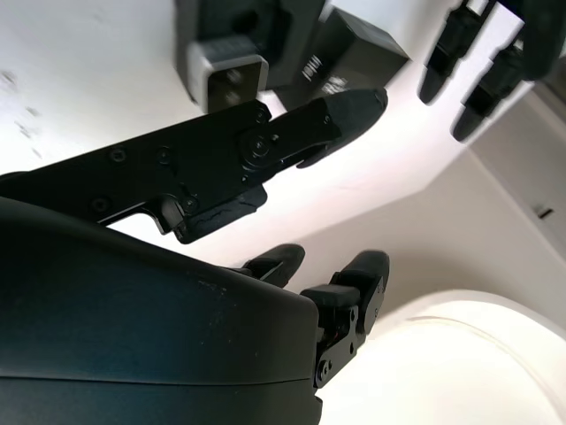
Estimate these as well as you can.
foreground pick, point (278, 67) vs point (227, 43): Point (227, 43).
d(point (176, 348), point (278, 67)): 0.235 meters.
range to point (481, 45): 0.456 meters.
point (48, 289) depth value: 0.047 meters.
